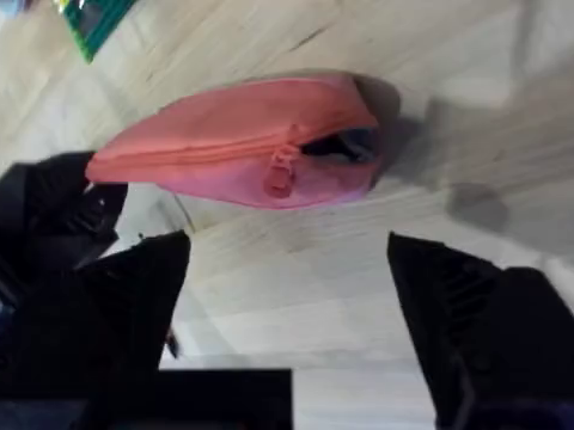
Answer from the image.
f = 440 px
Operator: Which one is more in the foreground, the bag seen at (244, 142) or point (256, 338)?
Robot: The bag seen at (244, 142).
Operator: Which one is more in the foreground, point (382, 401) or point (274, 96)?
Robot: Point (274, 96).
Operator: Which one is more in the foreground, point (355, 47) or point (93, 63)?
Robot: Point (355, 47).
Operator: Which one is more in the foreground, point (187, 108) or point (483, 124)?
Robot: Point (483, 124).
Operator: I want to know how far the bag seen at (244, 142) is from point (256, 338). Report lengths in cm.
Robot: Around 26.8 cm.
